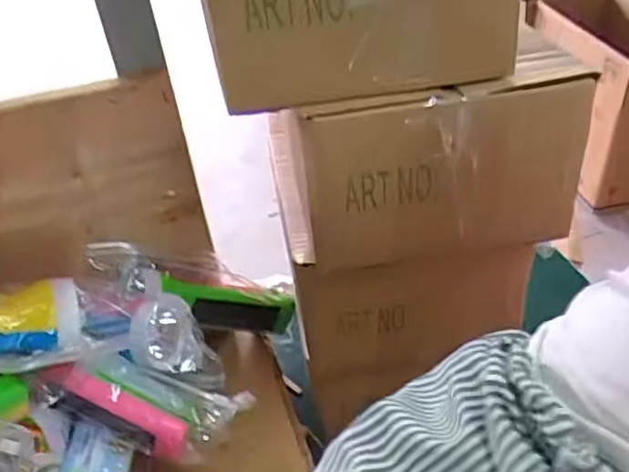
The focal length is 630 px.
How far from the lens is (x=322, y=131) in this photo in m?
0.370

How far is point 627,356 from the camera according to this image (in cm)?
19.2

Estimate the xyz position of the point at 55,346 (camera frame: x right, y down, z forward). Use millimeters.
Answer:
(-179, 76, 431)

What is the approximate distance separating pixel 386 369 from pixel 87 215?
290 mm

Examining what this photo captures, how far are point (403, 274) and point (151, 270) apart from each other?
24.7 cm

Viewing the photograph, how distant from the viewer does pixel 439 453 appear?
0.711 feet

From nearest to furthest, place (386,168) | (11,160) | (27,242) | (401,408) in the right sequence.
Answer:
(401,408)
(386,168)
(11,160)
(27,242)

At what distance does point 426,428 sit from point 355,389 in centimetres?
29.6

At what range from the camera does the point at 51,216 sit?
0.541 meters

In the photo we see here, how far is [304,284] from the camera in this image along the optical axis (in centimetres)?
44.3

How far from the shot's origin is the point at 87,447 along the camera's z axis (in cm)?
47.7

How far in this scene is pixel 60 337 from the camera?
0.434 m

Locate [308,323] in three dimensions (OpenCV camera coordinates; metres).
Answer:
(-0.004, 0.065, 0.470)

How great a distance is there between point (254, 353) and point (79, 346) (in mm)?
220

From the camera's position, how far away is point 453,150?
382mm

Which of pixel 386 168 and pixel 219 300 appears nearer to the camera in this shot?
pixel 386 168

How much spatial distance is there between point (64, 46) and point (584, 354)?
492 mm

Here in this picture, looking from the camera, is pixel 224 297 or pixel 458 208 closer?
pixel 458 208

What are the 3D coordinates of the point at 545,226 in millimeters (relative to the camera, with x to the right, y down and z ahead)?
(155, -6, 420)

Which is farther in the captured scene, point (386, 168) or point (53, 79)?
point (53, 79)

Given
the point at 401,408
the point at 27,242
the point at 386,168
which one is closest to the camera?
the point at 401,408

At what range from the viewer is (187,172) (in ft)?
1.848

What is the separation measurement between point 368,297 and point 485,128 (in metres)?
0.148
